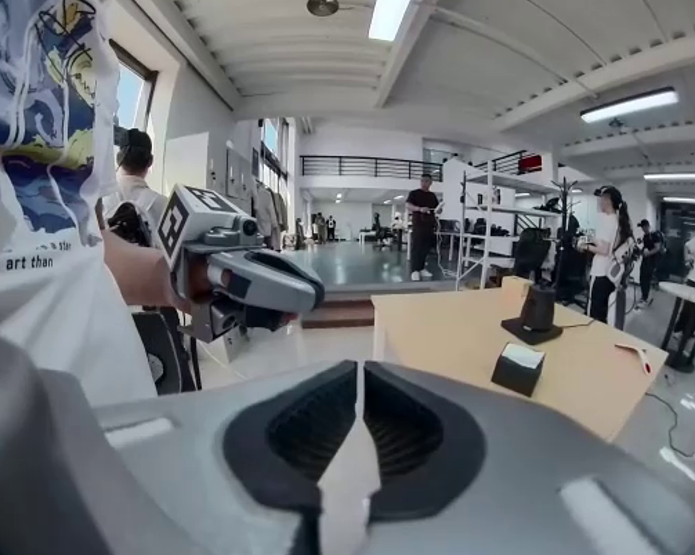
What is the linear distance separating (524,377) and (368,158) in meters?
5.45

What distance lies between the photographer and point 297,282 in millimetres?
160

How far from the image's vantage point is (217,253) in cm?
17.0

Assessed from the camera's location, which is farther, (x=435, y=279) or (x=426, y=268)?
(x=426, y=268)

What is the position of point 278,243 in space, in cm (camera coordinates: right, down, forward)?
(-113.5, -54.1, 329.0)

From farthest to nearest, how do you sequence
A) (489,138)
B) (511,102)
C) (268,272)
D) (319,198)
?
(319,198) → (489,138) → (511,102) → (268,272)

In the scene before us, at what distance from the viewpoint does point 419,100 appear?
2.11 m

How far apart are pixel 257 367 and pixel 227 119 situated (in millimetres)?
2792

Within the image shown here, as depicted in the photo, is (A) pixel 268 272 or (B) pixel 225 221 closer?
(A) pixel 268 272

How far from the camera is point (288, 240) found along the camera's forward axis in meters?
5.15

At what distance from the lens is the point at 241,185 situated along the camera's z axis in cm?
177.9

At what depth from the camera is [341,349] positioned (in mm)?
1858

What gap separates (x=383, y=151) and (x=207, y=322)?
18.791 feet

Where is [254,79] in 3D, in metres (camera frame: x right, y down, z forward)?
(-1.108, -2.225, 1.666)

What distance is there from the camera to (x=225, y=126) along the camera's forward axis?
77.21 inches

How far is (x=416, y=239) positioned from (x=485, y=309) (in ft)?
7.21

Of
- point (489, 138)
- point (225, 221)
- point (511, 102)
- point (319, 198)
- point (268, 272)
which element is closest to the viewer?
point (268, 272)

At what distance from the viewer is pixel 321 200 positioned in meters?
5.09

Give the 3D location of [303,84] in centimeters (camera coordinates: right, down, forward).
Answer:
(-57.4, -229.8, 188.1)

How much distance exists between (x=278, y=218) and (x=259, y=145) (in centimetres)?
145.5

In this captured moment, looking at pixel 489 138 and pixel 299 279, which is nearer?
pixel 299 279

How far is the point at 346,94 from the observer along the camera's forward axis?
2.03 m

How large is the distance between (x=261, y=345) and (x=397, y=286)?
1.88m
